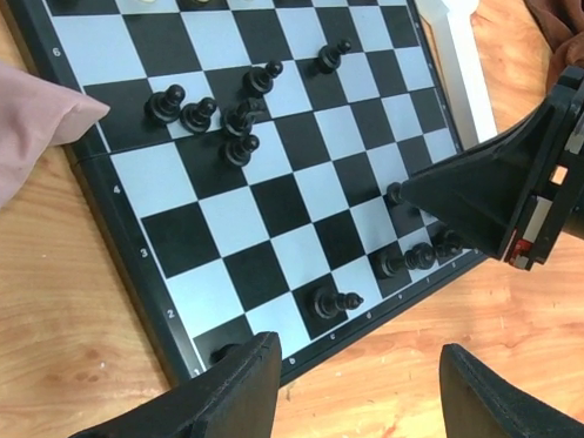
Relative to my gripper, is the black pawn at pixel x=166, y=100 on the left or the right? Left.
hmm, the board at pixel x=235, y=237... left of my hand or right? Left.
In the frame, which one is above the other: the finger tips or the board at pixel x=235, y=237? The board at pixel x=235, y=237.
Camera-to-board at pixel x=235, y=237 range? 27.2 cm.
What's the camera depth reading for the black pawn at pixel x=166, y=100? 24.1 cm.
